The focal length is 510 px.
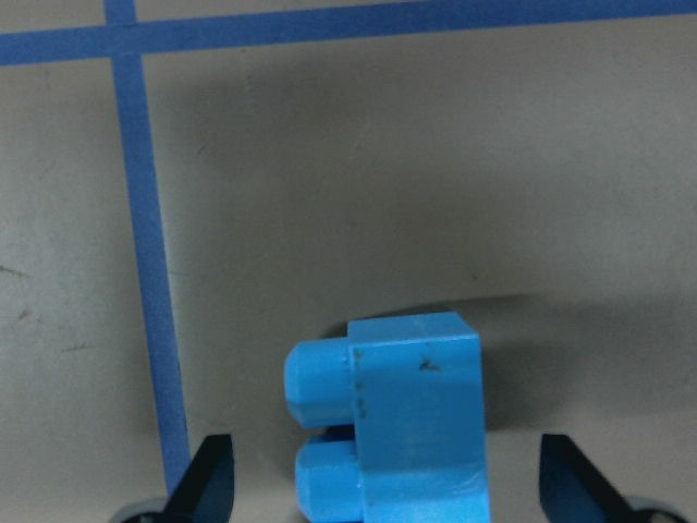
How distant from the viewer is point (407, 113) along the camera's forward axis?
6.59 inches

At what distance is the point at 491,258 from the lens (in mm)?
175

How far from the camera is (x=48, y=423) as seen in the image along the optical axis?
18.2 cm

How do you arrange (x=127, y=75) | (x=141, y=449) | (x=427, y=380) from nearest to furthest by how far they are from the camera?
(x=427, y=380), (x=127, y=75), (x=141, y=449)

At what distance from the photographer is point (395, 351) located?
0.466ft

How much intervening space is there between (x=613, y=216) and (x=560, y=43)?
6.0cm

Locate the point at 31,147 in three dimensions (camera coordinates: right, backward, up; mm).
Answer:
(-107, -167, 37)

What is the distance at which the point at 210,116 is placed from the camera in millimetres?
166

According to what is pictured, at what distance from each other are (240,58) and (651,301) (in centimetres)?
16.3

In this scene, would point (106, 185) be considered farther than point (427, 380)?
Yes

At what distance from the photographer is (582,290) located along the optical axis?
17.8 centimetres

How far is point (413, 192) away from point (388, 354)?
58mm

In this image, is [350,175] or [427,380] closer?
[427,380]

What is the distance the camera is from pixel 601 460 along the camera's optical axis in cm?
18.8

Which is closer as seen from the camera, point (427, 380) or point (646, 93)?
point (427, 380)

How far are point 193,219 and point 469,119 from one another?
0.098 metres

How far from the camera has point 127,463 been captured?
185 mm

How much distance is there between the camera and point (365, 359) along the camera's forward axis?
14.2 centimetres

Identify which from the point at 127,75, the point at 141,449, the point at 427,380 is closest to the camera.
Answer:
the point at 427,380

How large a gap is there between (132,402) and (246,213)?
0.080m

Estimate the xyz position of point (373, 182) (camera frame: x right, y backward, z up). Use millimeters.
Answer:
(5, -171, 26)

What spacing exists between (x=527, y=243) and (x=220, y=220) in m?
0.105

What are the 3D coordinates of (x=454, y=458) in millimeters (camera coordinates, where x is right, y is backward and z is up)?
(28, -145, -56)
